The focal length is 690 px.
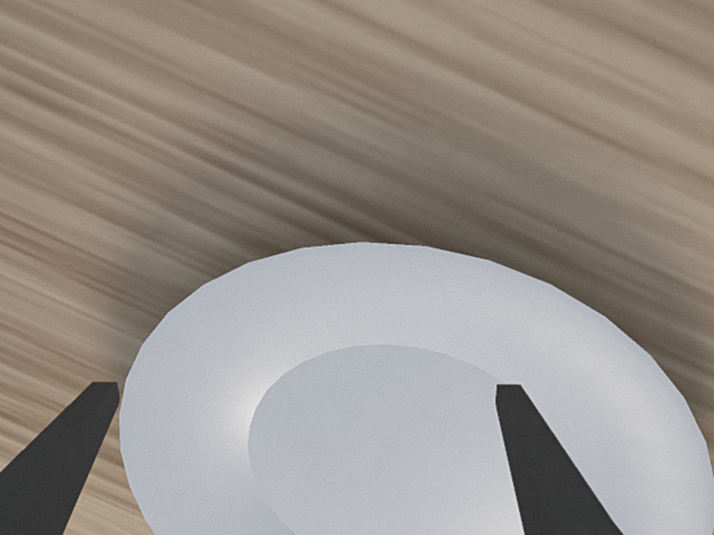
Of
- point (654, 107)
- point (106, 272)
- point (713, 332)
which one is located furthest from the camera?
point (106, 272)

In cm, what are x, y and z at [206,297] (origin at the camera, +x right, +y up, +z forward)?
(-4.3, -0.8, 19.6)

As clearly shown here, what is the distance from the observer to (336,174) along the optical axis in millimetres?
189

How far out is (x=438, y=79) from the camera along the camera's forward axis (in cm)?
17.1

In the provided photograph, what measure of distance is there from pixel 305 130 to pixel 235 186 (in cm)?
2.7

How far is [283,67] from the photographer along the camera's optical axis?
177 millimetres

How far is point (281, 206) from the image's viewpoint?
0.197 meters

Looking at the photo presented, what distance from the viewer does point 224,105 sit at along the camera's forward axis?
185mm

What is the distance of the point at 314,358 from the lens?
0.707ft

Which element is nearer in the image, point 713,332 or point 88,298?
point 713,332

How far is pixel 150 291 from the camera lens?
221 mm

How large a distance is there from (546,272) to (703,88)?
0.060 metres

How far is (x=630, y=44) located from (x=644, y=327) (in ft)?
0.256

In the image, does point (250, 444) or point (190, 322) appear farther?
point (250, 444)

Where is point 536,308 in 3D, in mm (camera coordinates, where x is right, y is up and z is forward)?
(46, -11, 179)

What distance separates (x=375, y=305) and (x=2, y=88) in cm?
12.2

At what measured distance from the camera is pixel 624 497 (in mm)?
209
